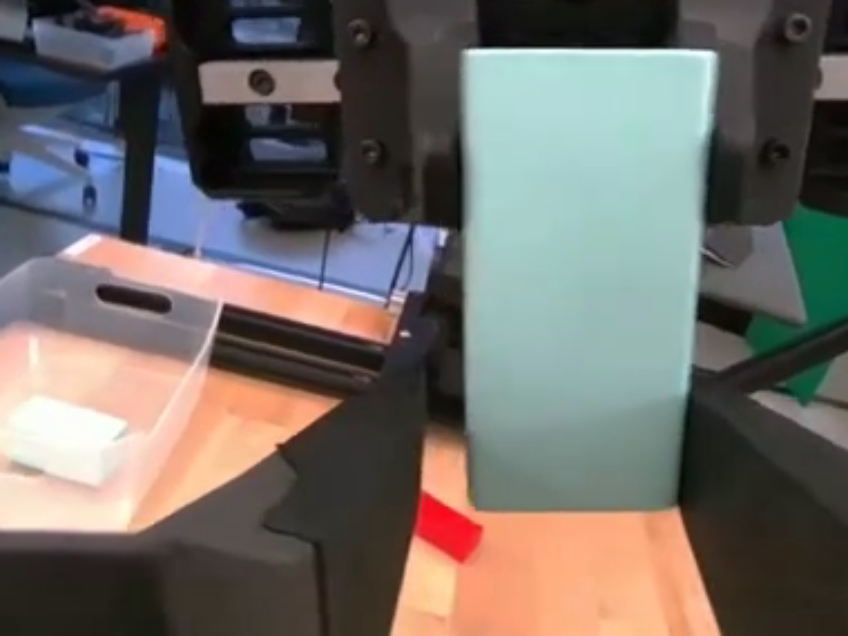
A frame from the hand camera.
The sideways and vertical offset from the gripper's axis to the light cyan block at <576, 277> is 0 centimetres right and 2 centimetres up.
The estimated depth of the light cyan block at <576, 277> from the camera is 10 centimetres.
